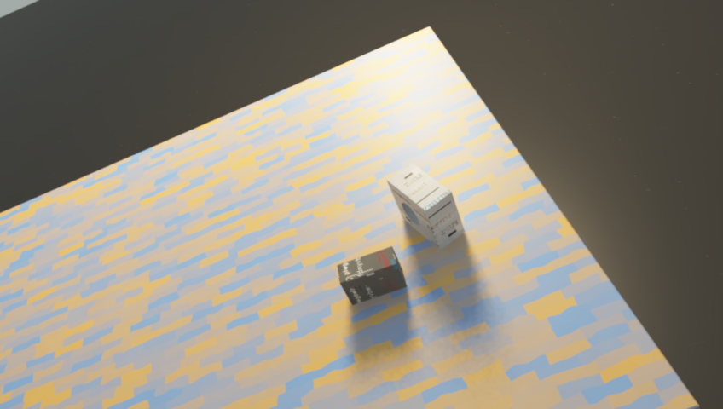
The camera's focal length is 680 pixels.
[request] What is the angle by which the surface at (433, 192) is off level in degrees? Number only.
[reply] 0
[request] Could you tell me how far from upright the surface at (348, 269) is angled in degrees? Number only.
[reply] 90
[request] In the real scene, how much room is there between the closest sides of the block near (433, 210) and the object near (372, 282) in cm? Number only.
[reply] 6
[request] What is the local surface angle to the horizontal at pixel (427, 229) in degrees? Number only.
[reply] 90
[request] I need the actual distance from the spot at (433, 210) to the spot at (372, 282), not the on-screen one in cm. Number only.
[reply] 14
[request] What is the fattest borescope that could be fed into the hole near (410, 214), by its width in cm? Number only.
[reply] 4
